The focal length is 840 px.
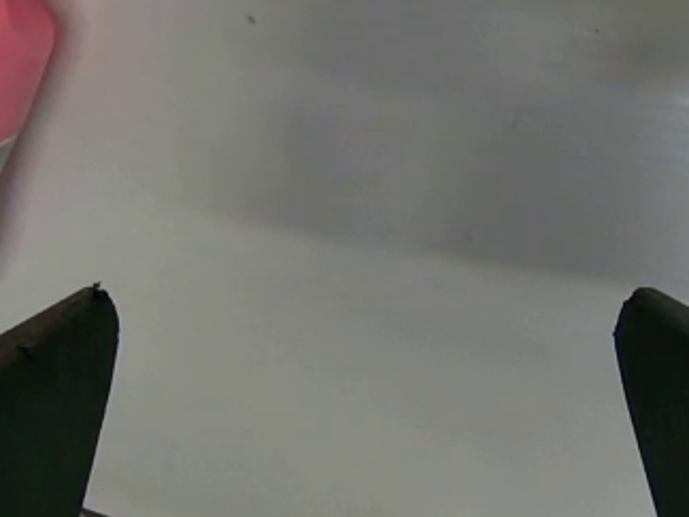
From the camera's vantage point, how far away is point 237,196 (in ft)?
0.764

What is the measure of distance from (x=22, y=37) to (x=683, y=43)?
0.489 ft

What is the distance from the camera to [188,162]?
23.2cm

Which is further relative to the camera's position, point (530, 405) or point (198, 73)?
point (530, 405)

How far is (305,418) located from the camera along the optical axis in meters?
0.281

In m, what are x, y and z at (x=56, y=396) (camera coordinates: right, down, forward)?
(-0.041, 0.020, 0.124)

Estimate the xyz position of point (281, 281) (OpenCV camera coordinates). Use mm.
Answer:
(-18, 6, 247)

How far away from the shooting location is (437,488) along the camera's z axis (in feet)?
0.916

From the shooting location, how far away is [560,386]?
0.233 meters

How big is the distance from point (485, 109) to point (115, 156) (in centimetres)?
11.0

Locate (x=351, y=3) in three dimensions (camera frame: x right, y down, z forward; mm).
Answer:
(2, -58, 185)

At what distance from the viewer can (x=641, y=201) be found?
0.190m

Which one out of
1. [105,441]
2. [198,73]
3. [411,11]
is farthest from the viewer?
[105,441]

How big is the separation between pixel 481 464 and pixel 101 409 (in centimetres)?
15.1

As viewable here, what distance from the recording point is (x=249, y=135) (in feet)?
0.717

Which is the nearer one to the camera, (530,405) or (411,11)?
(411,11)

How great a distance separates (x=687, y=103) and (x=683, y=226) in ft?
0.104

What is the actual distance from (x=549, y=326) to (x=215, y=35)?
0.375 feet

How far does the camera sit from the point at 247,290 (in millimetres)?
254

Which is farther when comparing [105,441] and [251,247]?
[105,441]

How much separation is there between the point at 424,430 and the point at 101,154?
0.419 feet

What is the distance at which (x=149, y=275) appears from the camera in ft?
0.872

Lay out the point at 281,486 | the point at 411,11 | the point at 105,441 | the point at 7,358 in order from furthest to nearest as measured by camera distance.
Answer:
the point at 105,441, the point at 281,486, the point at 411,11, the point at 7,358
